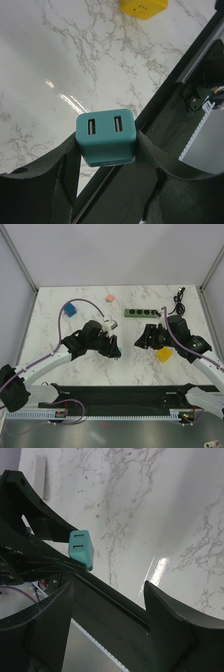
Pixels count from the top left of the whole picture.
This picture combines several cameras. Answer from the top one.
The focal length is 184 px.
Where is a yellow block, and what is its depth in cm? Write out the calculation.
Pixel: (144, 7)
Edges: (119, 9), (164, 9)
Span in the image = 164 - 119 = 45 px
Real span ~ 7.5 cm
Depth = focal length * real span / span in the image = 184 * 7.5 / 45 = 30.7 cm
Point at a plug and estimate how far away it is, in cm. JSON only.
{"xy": [106, 137], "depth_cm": 11.8}
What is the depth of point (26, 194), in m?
0.050
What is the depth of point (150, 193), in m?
0.091
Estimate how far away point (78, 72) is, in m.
0.292
